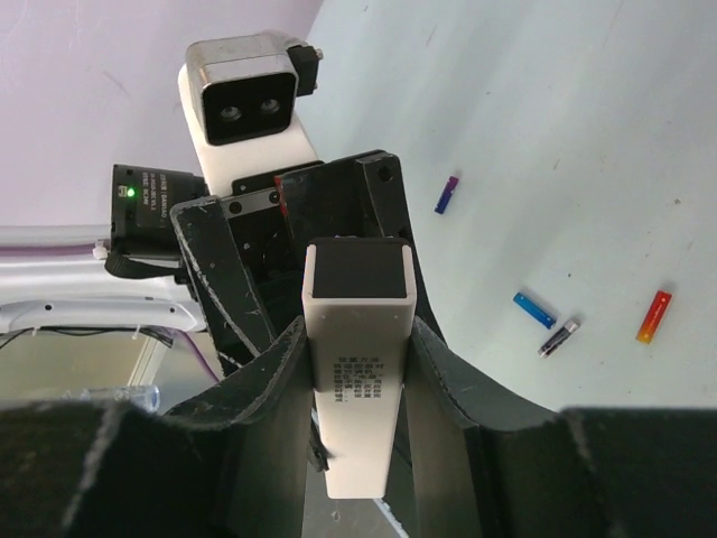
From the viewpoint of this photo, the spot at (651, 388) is 13.5 inches away.
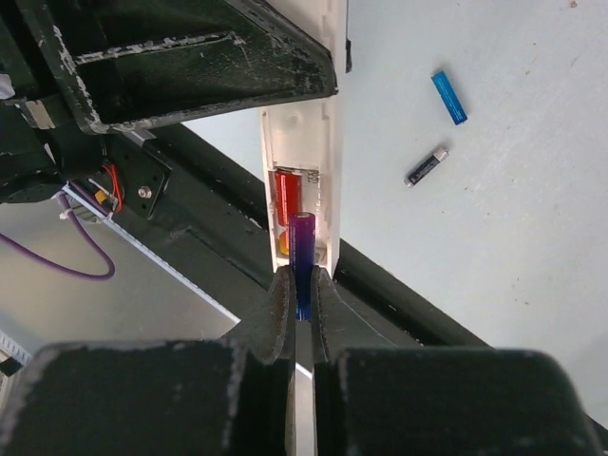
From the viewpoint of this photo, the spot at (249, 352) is 1.6 inches away.
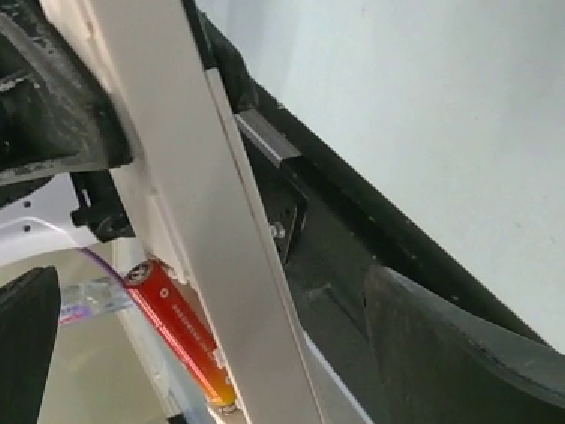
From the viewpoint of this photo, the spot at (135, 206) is 5.2 inches away.
